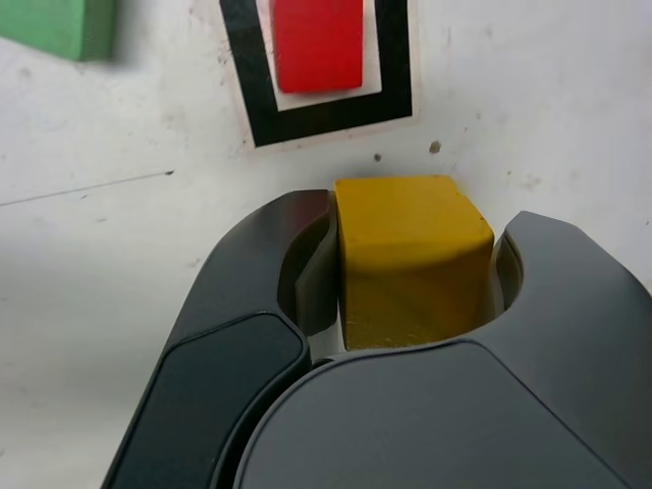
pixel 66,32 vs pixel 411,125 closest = pixel 66,32
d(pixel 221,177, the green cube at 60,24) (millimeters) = 106
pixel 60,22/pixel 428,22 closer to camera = pixel 60,22
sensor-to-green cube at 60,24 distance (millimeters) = 163
